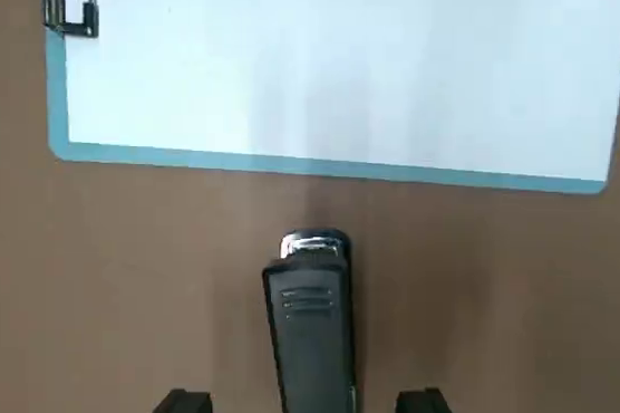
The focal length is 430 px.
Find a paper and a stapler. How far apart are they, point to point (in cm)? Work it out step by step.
Paper: pixel (344, 80), depth: about 23.1 cm
Stapler: pixel (311, 353), depth: about 17.6 cm
Gap across the image: about 13.5 cm
Depth gap = 23.1 - 17.6 = 5.5 cm
Distance = sqrt(gap across the image^2 + depth gap^2) = sqrt(13.5^2 + 5.5^2) = 14.6 cm
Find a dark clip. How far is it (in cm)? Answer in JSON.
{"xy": [69, 11], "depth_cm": 22.1}
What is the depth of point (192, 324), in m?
0.251
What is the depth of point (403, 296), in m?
0.250
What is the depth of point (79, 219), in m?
0.242
